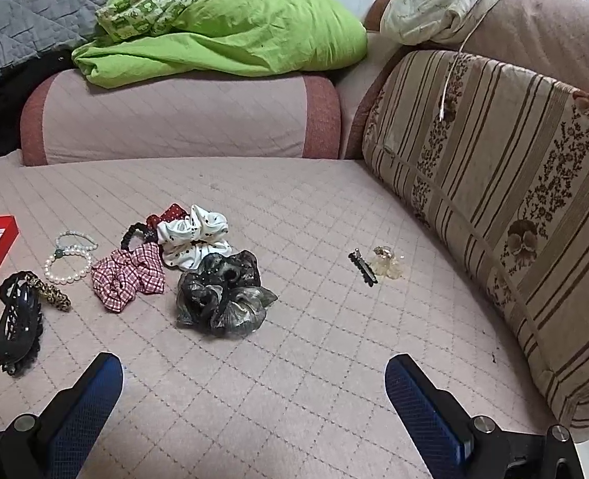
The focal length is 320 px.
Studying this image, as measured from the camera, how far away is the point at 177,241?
320mm

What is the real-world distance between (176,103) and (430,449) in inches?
27.91

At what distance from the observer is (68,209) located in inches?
16.13

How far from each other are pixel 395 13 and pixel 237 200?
0.572m

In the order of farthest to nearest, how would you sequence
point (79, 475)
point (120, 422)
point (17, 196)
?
point (17, 196) > point (120, 422) > point (79, 475)

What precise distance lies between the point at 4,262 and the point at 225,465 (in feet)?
1.264

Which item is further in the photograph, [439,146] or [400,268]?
[439,146]

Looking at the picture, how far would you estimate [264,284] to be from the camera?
1.190ft

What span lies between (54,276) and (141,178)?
10.84 inches

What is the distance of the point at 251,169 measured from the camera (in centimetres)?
61.8

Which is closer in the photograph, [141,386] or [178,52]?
[141,386]

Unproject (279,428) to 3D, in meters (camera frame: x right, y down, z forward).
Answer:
(-0.009, 0.151, 0.221)

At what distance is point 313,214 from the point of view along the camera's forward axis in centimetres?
51.1

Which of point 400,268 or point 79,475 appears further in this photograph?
point 400,268

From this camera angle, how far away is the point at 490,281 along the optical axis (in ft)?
1.247

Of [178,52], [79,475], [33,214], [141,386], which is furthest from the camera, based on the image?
[178,52]

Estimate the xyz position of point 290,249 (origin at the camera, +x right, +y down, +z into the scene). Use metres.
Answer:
(-0.005, 0.013, 0.426)

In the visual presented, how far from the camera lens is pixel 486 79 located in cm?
38.2

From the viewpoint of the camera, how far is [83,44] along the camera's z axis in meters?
0.568

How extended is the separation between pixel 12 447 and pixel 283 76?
30.83 inches

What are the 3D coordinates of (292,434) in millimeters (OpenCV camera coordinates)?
(3, 155, 219)

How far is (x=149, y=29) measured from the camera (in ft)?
1.856

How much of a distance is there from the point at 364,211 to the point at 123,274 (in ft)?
1.322
